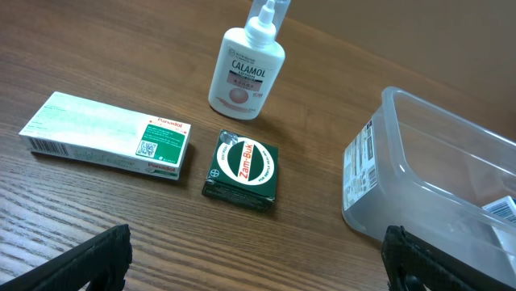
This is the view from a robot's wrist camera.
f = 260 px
Query: Which of these two is closer to the gripper's fingertips: the calamol bottle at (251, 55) or the small green Zam-Buk box at (243, 174)?
Result: The small green Zam-Buk box.
Query: Which lateral direction should the end effector move to get clear of the container at (438, 170)?
Result: Left.
Query: To put the calamol bottle at the container at (438, 170), which way in the frame must it move? Answer with up or down.
Result: Down.
